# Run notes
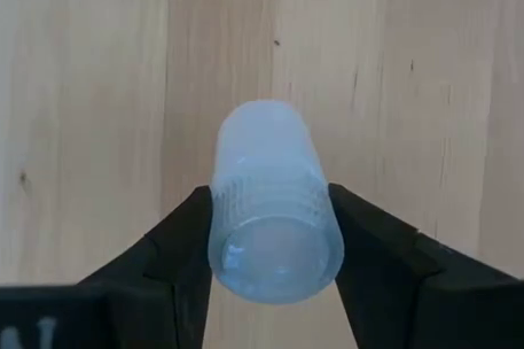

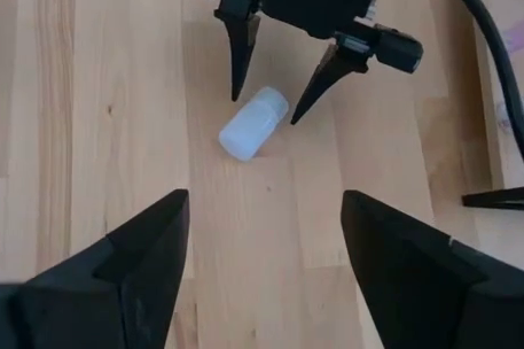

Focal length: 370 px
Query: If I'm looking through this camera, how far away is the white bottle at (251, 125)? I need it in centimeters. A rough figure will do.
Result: About 31 centimetres.
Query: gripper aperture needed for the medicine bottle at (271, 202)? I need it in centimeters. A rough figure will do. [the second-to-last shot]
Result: About 3 centimetres across.
